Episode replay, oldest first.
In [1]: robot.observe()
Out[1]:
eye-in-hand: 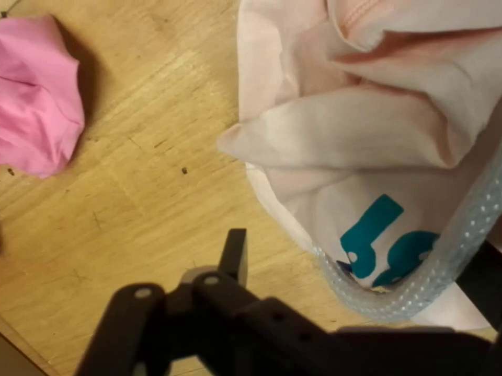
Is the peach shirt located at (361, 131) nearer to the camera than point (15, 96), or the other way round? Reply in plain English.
In this photo, of point (15, 96) and the peach shirt located at (361, 131), the one closer to the camera is the peach shirt located at (361, 131).
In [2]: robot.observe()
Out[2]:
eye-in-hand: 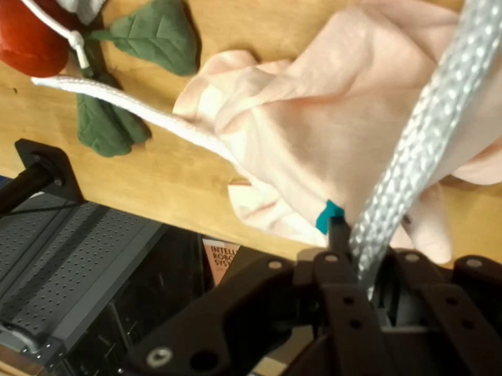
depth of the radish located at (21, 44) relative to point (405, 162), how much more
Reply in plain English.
Seen from the camera, the radish located at (21, 44) lies further off than point (405, 162) by about 181 mm.
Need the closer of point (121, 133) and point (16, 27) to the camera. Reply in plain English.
Point (121, 133) and point (16, 27) differ in depth, and the closer of them is point (16, 27).
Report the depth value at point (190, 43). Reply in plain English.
Point (190, 43) appears at a camera distance of 317 mm.
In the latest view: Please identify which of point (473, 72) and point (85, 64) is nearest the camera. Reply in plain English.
For point (473, 72) versus point (85, 64), closer to the camera is point (473, 72).
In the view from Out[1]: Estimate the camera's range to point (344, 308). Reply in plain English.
From the lens, point (344, 308) is about 280 mm away.
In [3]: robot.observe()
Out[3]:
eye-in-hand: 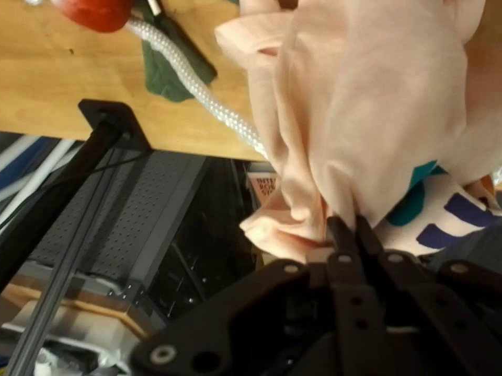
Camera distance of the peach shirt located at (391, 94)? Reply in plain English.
The depth of the peach shirt located at (391, 94) is 161 mm.
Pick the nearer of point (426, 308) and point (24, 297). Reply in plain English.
Of point (24, 297) and point (426, 308), the one nearer the lens is point (426, 308).
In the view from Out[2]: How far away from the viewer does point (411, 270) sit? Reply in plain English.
Relative to the camera, point (411, 270) sits at a depth of 118 mm.
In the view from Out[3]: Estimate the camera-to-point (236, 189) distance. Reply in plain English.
The camera is separated from point (236, 189) by 1863 mm.
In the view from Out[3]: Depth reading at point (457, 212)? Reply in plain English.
Point (457, 212) has a depth from the camera of 171 mm.
